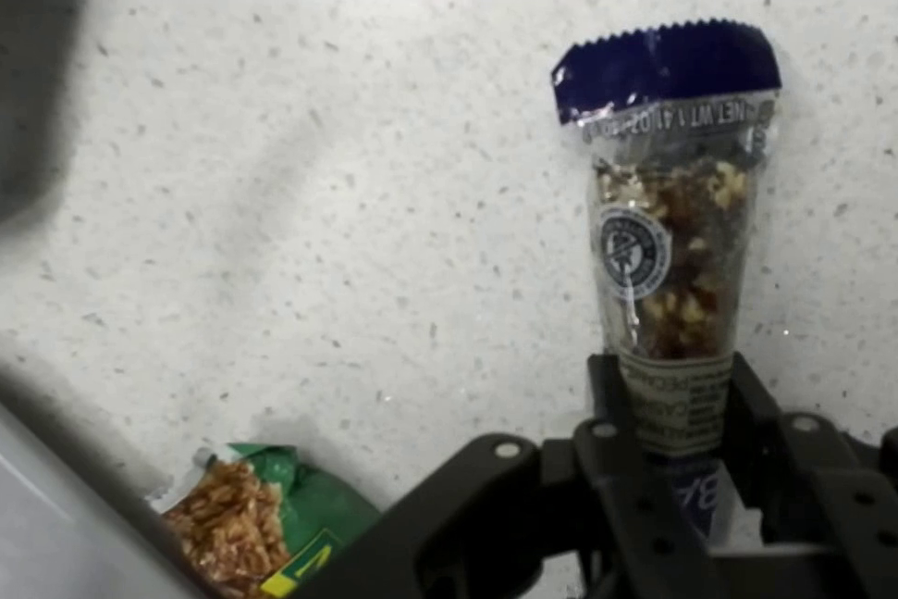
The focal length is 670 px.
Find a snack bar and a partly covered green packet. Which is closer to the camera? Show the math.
Snack bar: pixel (673, 260), depth: about 13.6 cm
Partly covered green packet: pixel (265, 533), depth: about 17.4 cm
Depths: 13.6 < 17.4
Closer to the camera: snack bar
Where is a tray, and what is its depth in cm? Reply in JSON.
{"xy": [43, 547], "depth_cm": 21.0}
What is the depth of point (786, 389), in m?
0.17
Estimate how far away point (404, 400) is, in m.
0.18
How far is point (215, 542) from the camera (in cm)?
18.1
